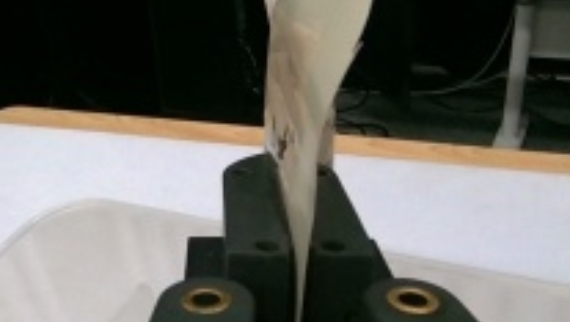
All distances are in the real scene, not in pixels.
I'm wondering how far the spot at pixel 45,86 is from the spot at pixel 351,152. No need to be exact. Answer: 126 cm
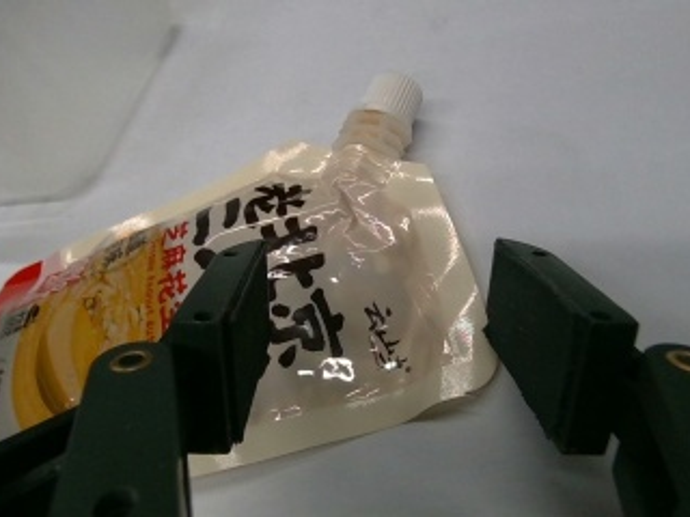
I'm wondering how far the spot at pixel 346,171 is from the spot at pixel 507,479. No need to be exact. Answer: 8 cm
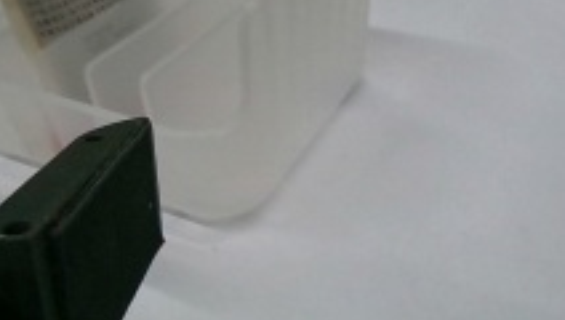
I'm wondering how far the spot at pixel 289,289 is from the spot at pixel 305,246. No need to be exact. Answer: 2 cm
